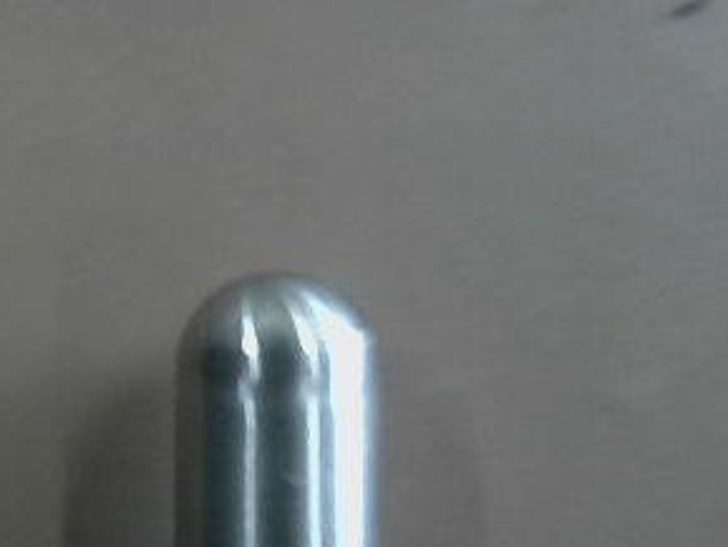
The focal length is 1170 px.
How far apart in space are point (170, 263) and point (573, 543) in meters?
0.065

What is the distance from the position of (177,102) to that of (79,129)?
1.4cm

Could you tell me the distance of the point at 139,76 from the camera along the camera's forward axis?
15.4 cm

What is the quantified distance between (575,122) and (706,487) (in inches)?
2.02

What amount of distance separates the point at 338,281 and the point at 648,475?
0.158ft

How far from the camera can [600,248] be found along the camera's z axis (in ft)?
0.532

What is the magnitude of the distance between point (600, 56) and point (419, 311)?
42mm

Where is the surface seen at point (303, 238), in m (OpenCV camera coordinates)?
(-0.008, -0.005, 0.157)

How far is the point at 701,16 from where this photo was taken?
16.3 centimetres

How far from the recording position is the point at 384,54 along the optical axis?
0.158 metres

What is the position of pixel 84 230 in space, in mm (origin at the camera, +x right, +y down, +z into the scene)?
(-37, -6, 153)

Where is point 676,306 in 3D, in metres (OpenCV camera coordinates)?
(0.041, 0.004, 0.164)

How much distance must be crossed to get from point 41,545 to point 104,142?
0.054 meters

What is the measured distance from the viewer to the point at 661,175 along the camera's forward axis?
0.163 metres

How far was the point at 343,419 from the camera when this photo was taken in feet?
0.487

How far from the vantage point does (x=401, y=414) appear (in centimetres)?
15.9

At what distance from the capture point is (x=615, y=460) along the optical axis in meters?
0.163

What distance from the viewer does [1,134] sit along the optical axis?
0.151 meters
